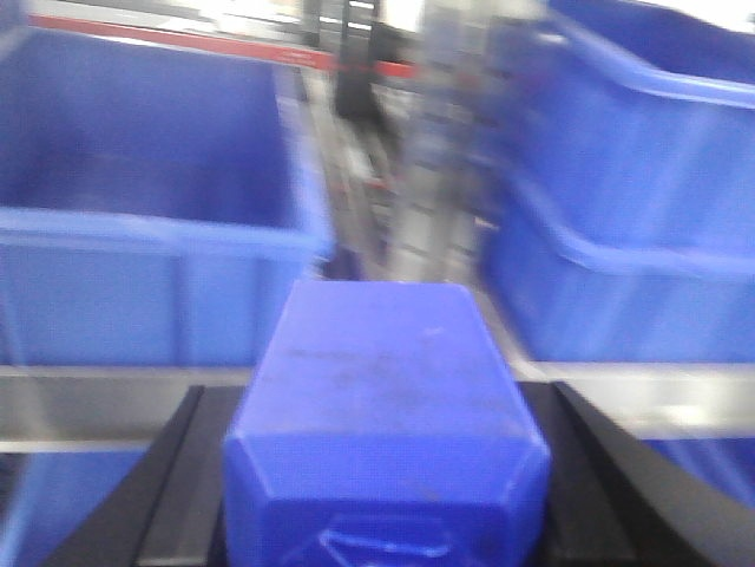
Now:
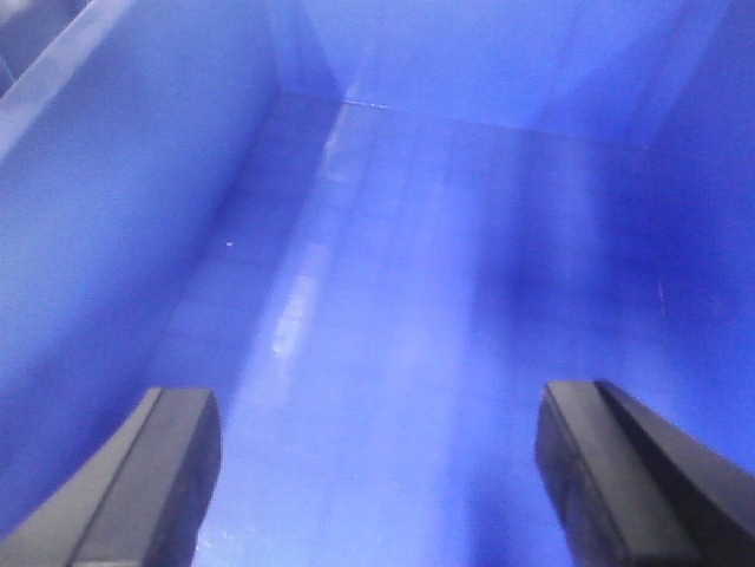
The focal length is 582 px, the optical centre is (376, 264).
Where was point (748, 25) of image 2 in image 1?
[476, 154]
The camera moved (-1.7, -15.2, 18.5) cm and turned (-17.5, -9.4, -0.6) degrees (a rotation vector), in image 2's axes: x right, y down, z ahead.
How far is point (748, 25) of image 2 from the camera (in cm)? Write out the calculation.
In image 1: (476, 154)
Lens distortion: small
Without the rotation = (476, 154) rotated by (17.5, 9.4, 0.6) degrees = (600, -57)
Disparity in x = 600 - 748 = -148 px
Pixels from centre = 600 - 376 = 224 px
Depth = (focal length · move right - pixels from centre · move ahead) / disparity = (582 · (-1.7) - 224 · 18.5) / (-148) = (-989.4 - 4144) / (-148) = -5133.4 / (-148) = 34.7 cm
